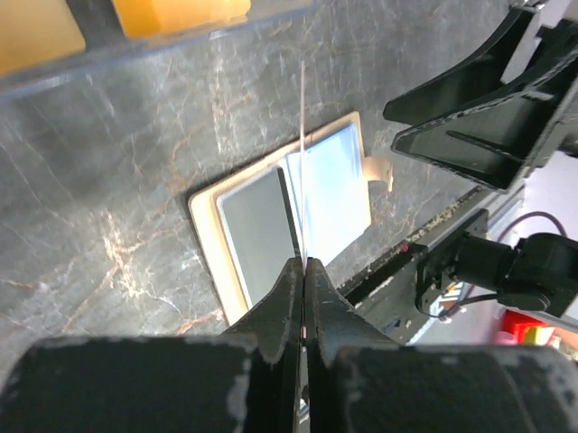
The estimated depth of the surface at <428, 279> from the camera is forty-six centimetres.
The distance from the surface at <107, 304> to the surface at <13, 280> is four centimetres.
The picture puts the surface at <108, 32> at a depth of seventeen centimetres.
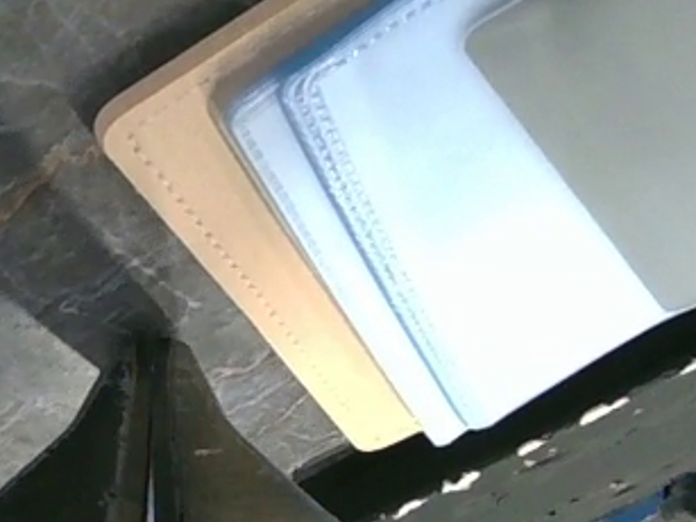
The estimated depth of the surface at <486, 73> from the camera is twelve centimetres.
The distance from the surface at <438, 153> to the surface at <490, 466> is eleven centimetres.
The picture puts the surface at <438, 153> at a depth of thirteen centimetres.
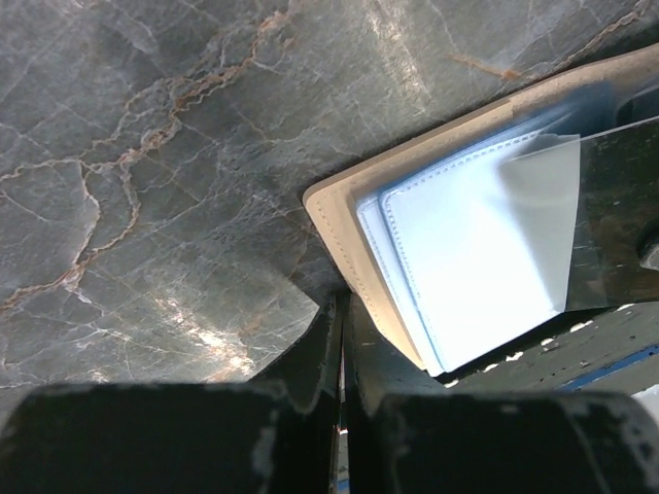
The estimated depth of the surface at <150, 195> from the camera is eleven centimetres.
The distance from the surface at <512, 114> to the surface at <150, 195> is nine centimetres.
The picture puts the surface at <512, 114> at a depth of eleven centimetres.
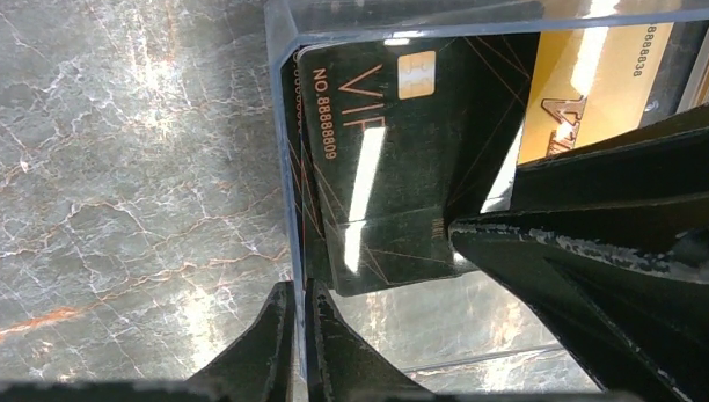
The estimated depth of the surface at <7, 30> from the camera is thirteen centimetres.
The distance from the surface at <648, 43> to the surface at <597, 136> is three centimetres.
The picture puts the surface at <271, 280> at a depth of twenty centimetres.
